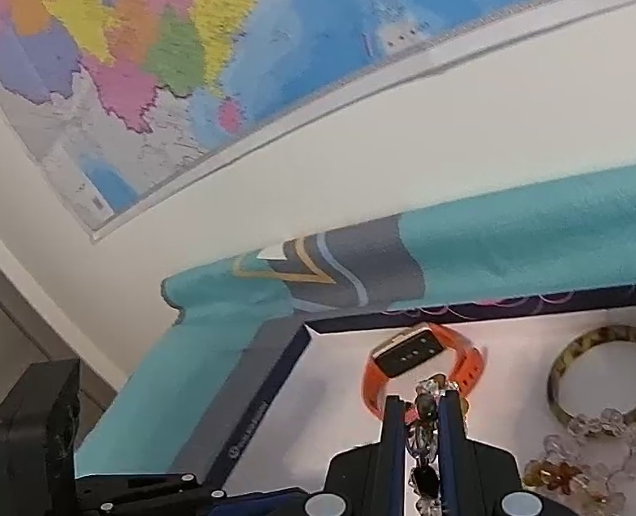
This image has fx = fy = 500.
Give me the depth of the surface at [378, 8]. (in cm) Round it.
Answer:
28
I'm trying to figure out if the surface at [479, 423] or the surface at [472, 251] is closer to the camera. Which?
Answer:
surface at [479, 423]
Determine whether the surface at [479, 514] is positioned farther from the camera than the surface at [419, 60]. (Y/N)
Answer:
N
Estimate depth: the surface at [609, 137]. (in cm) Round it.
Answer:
25
